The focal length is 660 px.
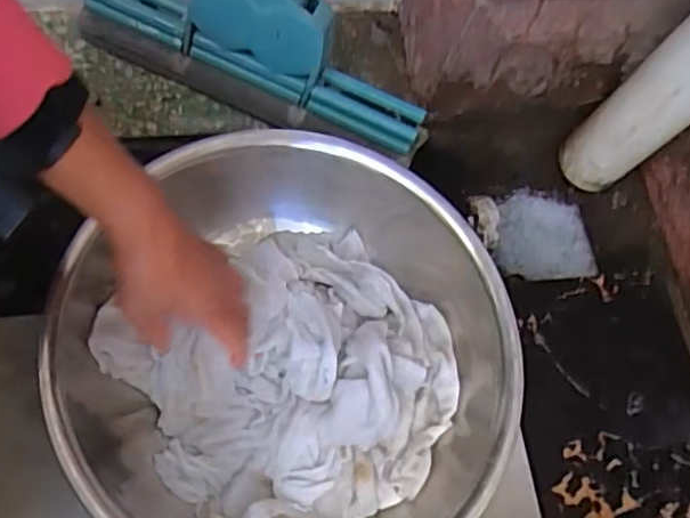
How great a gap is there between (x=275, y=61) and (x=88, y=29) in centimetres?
21.8

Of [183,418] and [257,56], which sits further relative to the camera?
[257,56]

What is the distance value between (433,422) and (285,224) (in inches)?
9.33

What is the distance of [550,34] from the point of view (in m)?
0.663

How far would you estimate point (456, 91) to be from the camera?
72.7cm

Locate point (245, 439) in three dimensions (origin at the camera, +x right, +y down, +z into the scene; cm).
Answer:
(-8.9, 16.0, 58.3)

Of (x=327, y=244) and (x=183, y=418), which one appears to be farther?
(x=327, y=244)

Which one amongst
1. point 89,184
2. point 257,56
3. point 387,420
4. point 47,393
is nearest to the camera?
point 89,184

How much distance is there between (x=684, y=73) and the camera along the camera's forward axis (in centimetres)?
63.3

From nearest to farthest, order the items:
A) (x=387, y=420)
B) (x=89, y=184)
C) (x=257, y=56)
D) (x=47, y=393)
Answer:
1. (x=89, y=184)
2. (x=47, y=393)
3. (x=387, y=420)
4. (x=257, y=56)

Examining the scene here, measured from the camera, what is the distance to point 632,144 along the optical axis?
72.6 centimetres

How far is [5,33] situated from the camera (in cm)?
32.2

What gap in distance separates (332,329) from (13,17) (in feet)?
1.221

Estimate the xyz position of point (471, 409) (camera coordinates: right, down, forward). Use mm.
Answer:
(124, 150, 688)

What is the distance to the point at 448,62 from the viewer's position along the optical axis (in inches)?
27.23

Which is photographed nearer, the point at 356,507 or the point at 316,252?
the point at 356,507

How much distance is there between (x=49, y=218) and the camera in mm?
627

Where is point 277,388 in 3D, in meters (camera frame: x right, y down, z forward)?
(-0.062, 0.116, 0.597)

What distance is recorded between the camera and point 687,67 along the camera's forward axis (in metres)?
0.629

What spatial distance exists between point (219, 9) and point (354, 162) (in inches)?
7.78

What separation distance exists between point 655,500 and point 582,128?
1.279ft

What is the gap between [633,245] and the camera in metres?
0.846

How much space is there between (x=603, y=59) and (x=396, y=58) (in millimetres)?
227
